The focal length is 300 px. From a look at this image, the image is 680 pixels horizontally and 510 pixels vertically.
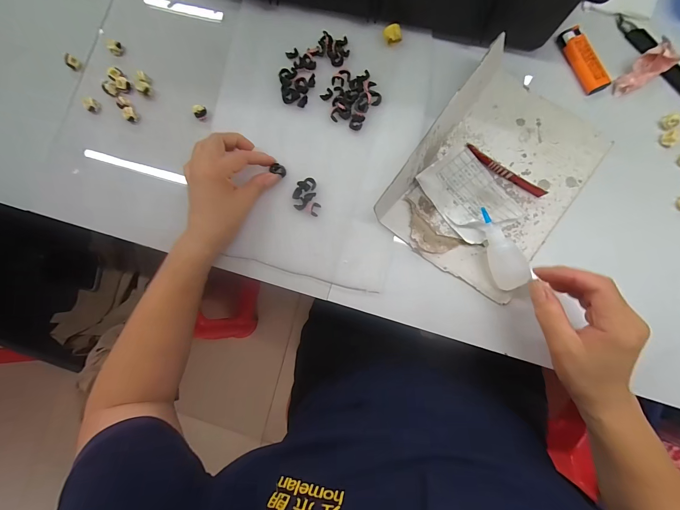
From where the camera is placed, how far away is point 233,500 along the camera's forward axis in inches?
8.01

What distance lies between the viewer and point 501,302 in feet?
1.084

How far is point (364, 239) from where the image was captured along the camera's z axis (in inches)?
13.79

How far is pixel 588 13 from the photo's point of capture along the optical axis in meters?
0.367

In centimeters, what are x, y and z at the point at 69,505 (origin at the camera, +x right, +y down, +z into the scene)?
(-20.3, 18.7, 22.7)

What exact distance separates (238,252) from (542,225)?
0.348 metres

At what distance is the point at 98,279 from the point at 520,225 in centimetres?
81.9

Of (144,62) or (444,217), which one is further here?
(144,62)

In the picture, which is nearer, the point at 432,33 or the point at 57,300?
the point at 432,33

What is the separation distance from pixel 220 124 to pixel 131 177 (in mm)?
132

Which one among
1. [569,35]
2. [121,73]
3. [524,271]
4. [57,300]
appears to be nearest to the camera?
[524,271]

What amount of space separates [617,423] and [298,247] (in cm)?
33.5

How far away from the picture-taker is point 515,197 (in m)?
0.344

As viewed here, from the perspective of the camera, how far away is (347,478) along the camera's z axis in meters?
0.221

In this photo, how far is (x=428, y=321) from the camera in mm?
337

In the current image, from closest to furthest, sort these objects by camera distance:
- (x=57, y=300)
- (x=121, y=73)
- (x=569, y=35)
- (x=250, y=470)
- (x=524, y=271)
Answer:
(x=250, y=470) → (x=524, y=271) → (x=569, y=35) → (x=121, y=73) → (x=57, y=300)

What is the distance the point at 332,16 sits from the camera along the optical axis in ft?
1.238

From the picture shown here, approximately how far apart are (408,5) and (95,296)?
31.16 inches

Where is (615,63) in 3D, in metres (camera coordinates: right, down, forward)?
(0.322, -0.224, 0.354)

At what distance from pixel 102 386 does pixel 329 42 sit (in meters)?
0.450

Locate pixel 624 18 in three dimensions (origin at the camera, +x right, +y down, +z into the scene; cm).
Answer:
(33.9, -28.1, 36.0)

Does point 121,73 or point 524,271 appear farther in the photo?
point 121,73

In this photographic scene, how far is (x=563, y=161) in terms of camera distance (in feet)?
1.133
